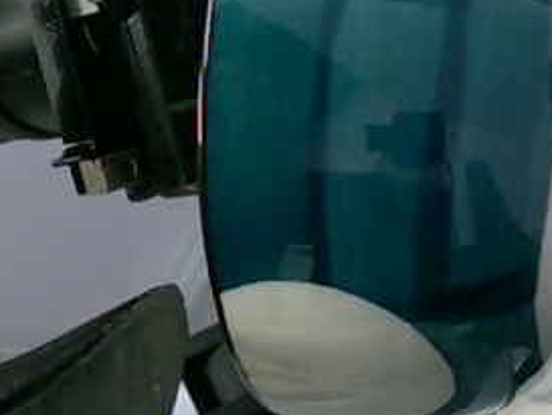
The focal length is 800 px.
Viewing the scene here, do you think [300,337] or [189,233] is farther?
[189,233]

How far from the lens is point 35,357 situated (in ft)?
0.375

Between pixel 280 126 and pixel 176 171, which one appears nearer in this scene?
pixel 280 126

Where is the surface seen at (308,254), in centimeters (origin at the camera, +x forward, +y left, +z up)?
(11.7, -0.5, -0.7)

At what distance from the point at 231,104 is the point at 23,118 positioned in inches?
5.83

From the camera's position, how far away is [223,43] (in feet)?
0.384

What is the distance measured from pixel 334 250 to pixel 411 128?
0.021m

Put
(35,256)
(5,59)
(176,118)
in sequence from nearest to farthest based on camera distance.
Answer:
(176,118) < (5,59) < (35,256)

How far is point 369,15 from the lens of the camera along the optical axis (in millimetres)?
111

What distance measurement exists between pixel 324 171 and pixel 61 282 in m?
0.666

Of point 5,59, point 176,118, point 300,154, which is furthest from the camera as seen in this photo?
point 5,59

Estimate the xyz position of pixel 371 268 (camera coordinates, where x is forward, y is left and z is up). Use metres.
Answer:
(0.116, -0.014, -0.009)

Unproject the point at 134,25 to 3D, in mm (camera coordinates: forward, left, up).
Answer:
(207, 35, 45)

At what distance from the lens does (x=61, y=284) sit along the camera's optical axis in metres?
0.748

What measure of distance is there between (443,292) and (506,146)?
0.023m

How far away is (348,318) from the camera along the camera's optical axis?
120mm

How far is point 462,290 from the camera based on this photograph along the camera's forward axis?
116 millimetres

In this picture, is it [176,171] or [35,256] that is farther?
[35,256]

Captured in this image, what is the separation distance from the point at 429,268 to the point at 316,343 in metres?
0.021

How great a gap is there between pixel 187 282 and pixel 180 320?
0.628m

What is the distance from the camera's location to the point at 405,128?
11.1 cm

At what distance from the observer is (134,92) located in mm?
214

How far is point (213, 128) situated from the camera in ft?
0.387
